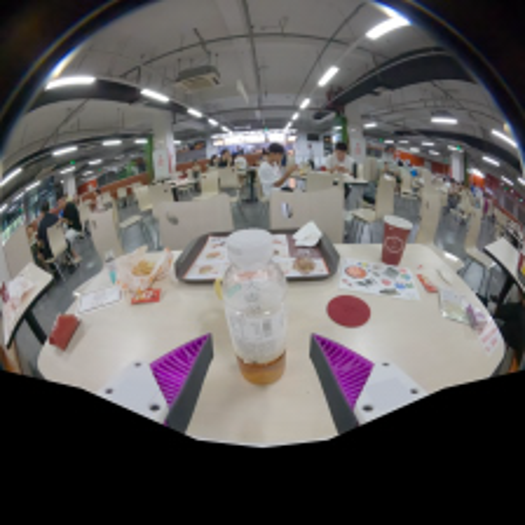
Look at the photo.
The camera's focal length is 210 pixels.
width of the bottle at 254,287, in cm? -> around 5.4 centimetres
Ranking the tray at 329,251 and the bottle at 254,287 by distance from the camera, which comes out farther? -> the tray
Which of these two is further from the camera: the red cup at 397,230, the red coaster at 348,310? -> the red cup
